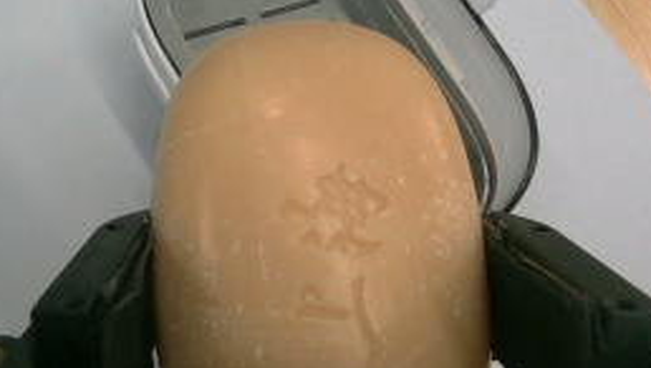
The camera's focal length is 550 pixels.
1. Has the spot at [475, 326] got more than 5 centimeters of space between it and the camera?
yes
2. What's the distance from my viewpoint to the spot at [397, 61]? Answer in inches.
about 3.7 inches
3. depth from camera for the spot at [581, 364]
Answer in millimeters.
about 72 millimeters
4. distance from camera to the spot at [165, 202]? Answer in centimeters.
about 8.4 centimeters
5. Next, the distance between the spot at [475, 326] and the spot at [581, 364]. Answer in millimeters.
about 17 millimeters
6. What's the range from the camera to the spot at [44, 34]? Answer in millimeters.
about 193 millimeters
